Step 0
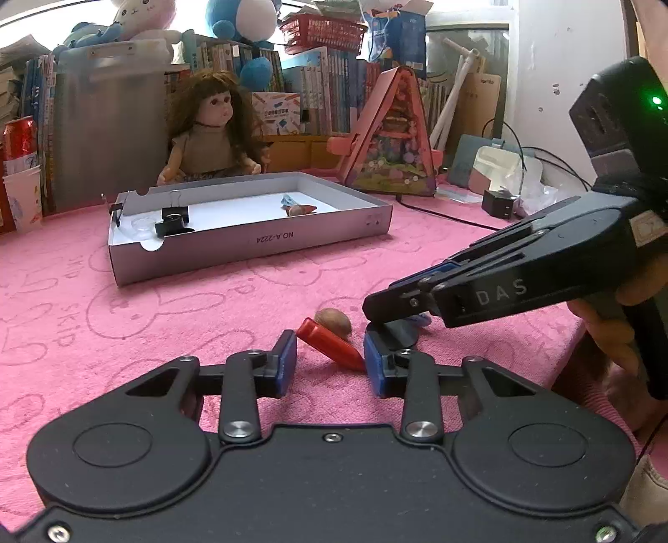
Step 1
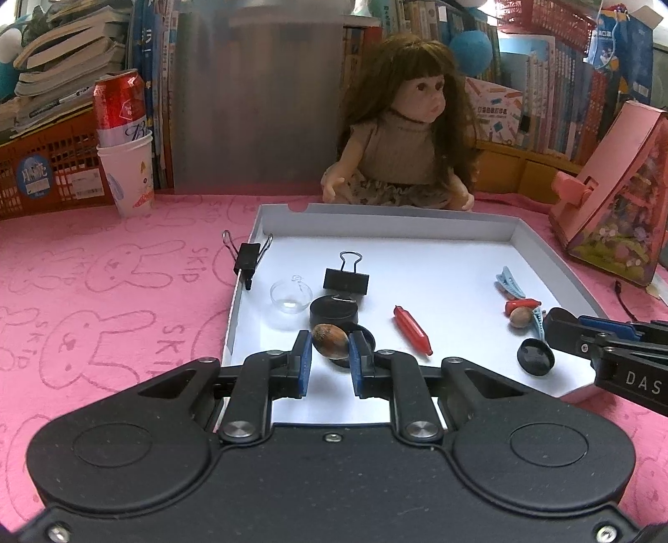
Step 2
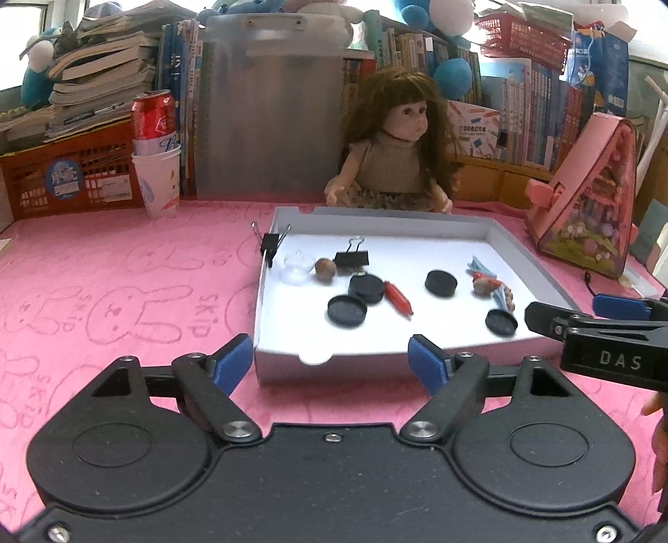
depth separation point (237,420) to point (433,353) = 48 mm
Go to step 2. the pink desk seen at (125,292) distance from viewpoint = 262 mm
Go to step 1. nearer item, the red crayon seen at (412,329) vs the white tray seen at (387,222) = the red crayon
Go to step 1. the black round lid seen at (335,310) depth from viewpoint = 213 mm
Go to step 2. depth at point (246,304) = 269 mm
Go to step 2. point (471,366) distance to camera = 88 mm
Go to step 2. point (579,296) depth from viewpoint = 317 mm
